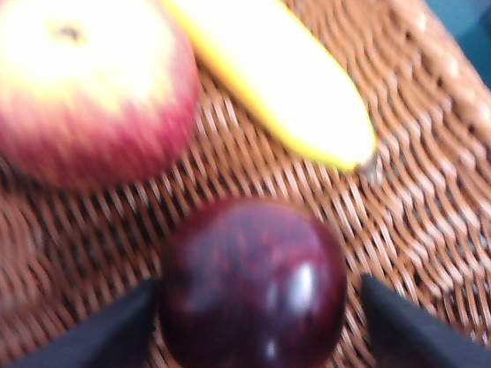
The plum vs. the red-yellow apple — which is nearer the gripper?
The plum
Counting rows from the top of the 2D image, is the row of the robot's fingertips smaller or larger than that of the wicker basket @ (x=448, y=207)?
Larger
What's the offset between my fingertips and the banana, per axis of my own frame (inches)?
0.1 inches to the right, 2.3 inches up and 1.9 inches forward
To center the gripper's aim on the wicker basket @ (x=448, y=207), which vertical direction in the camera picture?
Up
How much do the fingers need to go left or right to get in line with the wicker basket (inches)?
2.7 inches to the right
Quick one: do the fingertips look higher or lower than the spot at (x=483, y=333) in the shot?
Higher
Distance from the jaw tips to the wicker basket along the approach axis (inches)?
Around 1.3 inches
